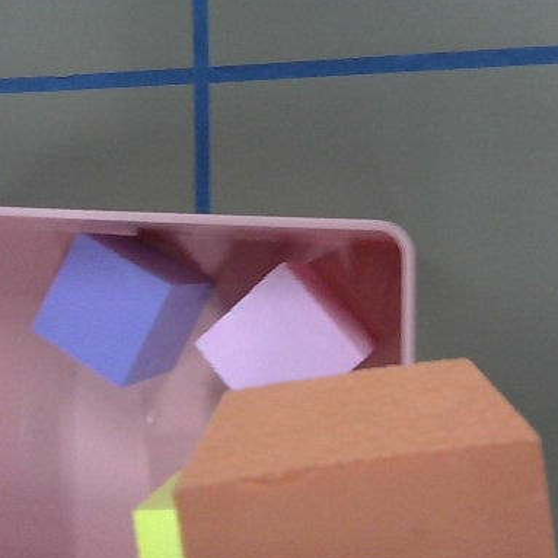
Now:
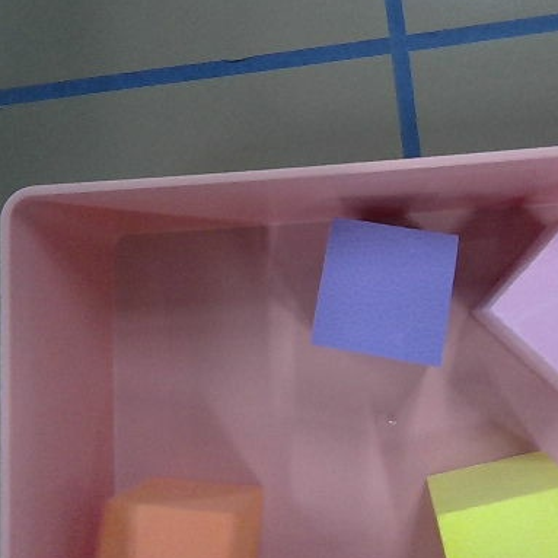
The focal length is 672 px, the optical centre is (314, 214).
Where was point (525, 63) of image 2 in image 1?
[310, 104]
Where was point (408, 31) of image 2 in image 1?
[211, 63]
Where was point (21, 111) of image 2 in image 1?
out of view
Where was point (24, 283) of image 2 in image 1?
out of view
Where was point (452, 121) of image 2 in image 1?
[239, 154]
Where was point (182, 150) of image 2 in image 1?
[11, 157]
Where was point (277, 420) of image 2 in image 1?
[64, 401]
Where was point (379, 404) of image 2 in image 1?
[146, 400]
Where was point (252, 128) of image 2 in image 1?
[69, 143]
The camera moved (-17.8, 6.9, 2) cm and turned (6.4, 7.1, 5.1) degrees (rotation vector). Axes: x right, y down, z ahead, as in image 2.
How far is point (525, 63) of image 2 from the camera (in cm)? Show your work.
In image 1: (310, 104)
Lens distortion: small
Corrected for the turn = (310, 104) rotated by (-6.4, -7.1, -5.1) degrees = (220, 184)
Disparity in x = 220 - 525 = -305 px
Pixels from centre = 220 - 314 = -94 px
Depth = (focal length * move right - pixels from centre * move ahead) / disparity = (672 * (-17.8) - (-94) * 2) / (-305) = (-11961.6 - (-188)) / (-305) = -11773.6 / (-305) = 38.6 cm
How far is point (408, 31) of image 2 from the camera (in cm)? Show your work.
In image 1: (211, 63)
Lens distortion: small
Corrected for the turn = (211, 63) rotated by (-6.4, -7.1, -5.1) degrees = (116, 151)
Disparity in x = 116 - 408 = -292 px
Pixels from centre = 116 - 314 = -198 px
Depth = (focal length * move right - pixels from centre * move ahead) / disparity = (672 * (-17.8) - (-198) * 2) / (-292) = (-11961.6 - (-396)) / (-292) = -11565.6 / (-292) = 39.6 cm
